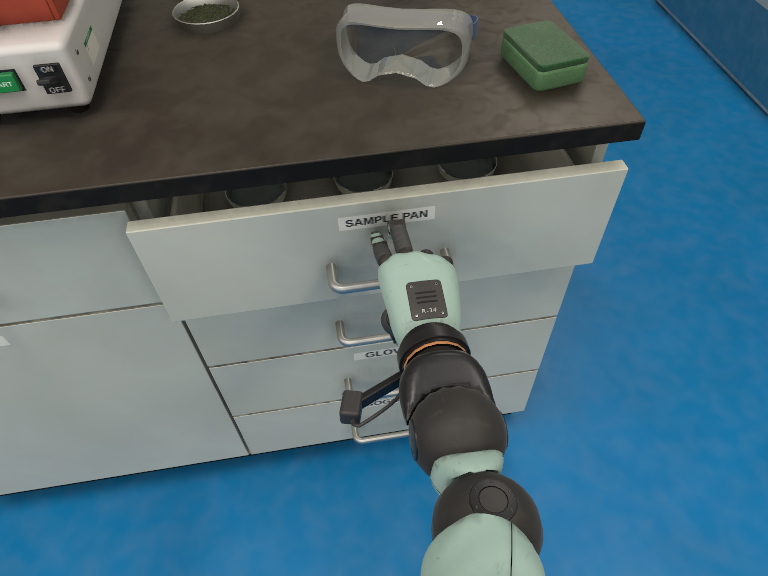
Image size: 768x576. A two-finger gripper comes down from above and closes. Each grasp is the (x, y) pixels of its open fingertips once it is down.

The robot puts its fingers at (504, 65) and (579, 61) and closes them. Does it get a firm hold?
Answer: Yes

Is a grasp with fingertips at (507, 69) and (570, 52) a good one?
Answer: Yes

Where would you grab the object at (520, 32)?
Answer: [[521, 82], [590, 74]]

